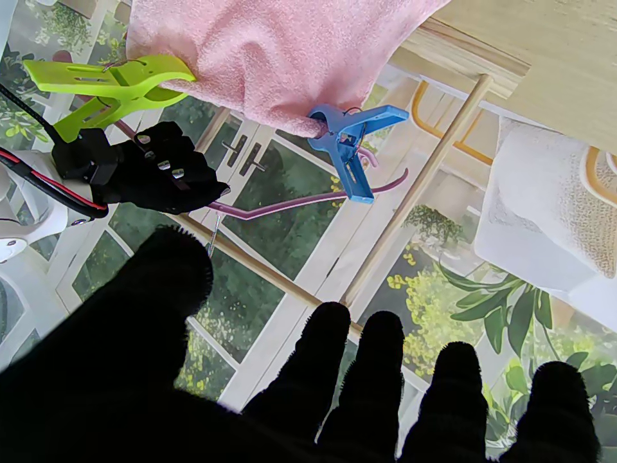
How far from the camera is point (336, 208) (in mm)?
663

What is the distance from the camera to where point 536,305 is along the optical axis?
51.4 centimetres

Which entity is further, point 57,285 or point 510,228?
point 57,285

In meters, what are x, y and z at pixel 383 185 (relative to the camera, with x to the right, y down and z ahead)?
(0.137, -0.084, 0.635)

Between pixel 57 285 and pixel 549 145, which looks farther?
pixel 57 285

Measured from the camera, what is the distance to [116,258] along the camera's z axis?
80.1cm

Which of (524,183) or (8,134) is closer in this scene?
(524,183)

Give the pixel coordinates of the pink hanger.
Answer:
[300, 200]

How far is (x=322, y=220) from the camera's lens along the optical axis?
2.198 ft

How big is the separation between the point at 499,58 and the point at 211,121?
0.59 metres

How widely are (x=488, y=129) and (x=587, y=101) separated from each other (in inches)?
9.65

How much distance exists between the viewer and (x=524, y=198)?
52.4cm

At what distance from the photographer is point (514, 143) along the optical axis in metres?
0.53

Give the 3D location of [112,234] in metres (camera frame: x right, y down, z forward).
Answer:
(-0.447, 0.006, 0.816)

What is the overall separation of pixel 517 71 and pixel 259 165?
0.50 metres

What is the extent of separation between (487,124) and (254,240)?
18.60 inches

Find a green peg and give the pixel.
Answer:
(113, 87)

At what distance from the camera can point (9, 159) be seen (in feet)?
1.00

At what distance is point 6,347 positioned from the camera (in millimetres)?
890
